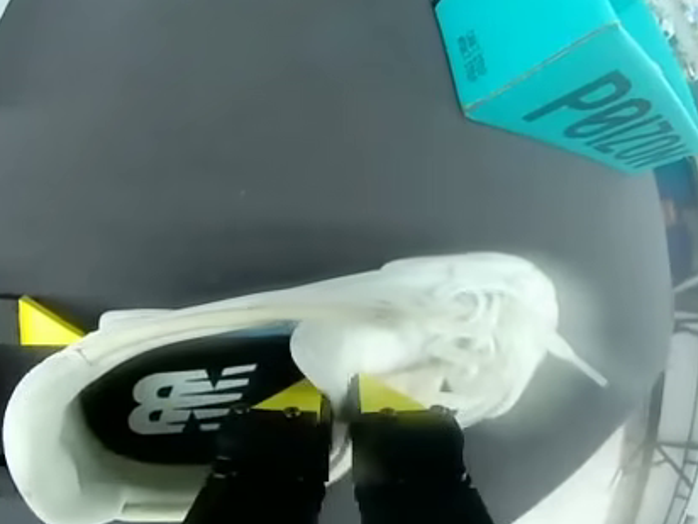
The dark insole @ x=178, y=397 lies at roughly 131 mm from the camera.
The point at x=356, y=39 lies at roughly 239 mm from the camera.
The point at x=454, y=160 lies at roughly 264 mm from the camera.
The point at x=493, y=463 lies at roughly 255 mm from the camera.
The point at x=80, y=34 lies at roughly 152 mm from the camera.
